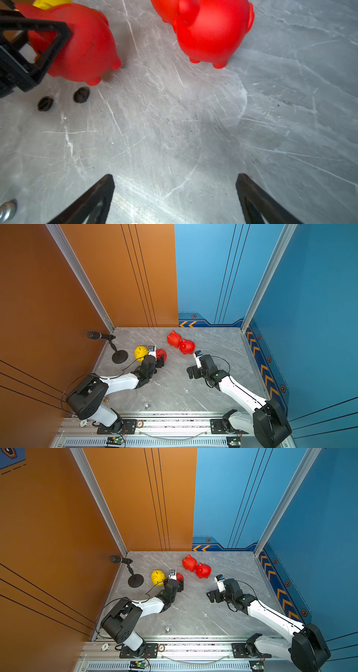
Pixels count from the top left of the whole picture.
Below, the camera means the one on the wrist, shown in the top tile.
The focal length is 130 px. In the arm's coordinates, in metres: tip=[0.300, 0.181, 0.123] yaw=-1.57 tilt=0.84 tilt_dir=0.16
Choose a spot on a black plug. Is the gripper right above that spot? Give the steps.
Black plug: pixel (82, 95)
Going straight down, the gripper lands at: (188, 170)
Offset right in the picture ≈ -0.232 m
Offset up in the picture ≈ 0.141 m
Picture right, in the arm's axes = (cos(yaw), sin(yaw)) = (cos(-1.57), sin(-1.57)) = (0.001, -1.000)
Picture up, in the arm's axes = (-sin(yaw), cos(yaw)) = (1.000, 0.001)
Move = offset right * picture right + offset up * picture up = -0.232 * (0.001, -1.000) + 0.141 * (1.000, 0.001) = (0.141, 0.232) m
Target = tip + move = (0.300, 0.181) + (0.141, 0.232) = (0.441, 0.413) m
Length of the move = sqrt(0.141^2 + 0.232^2) = 0.271 m
Lined up (within 0.02 m)? 0.271 >= 0.02, so no
